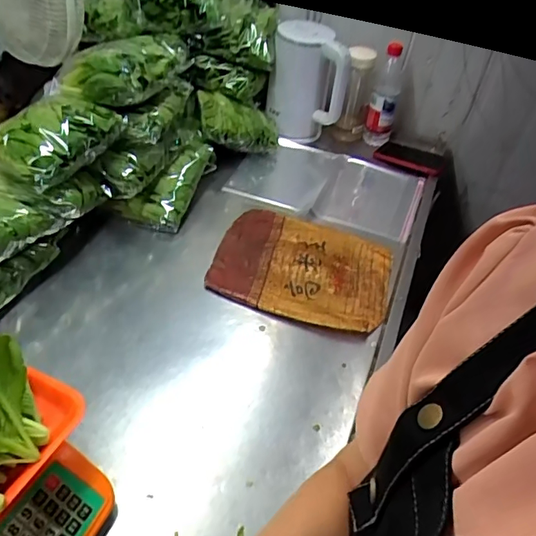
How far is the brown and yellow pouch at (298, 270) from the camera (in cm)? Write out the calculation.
Opposite edges: (215, 252), (387, 301)
Real span: about 31.3 cm
Span in pixels = sqrt((387 - 215)^2 + (301 - 252)^2) = 179 px
Focal length: about 480 px
Distance = focal length * real span / span in pixels = 480 * 31.3 / 179 = 83.9 cm
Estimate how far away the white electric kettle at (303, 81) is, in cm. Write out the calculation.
Opposite edges: (316, 22), (300, 142)
Real span: about 27.2 cm
Span in pixels = sqrt((316 - 300)^2 + (142 - 22)^2) = 121 px
Distance = focal length * real span / span in pixels = 480 * 27.2 / 121 = 107.9 cm
